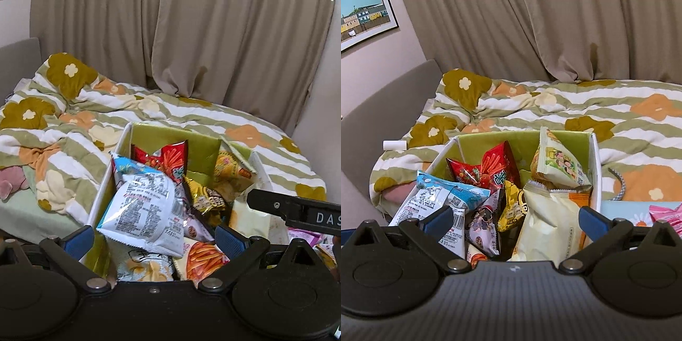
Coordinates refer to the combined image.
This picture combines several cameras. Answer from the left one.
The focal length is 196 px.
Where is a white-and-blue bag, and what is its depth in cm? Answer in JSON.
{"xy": [145, 207], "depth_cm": 19.3}
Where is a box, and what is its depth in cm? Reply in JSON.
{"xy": [108, 183], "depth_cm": 23.8}
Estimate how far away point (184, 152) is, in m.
0.330
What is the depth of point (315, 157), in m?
1.013
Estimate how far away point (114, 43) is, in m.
1.066
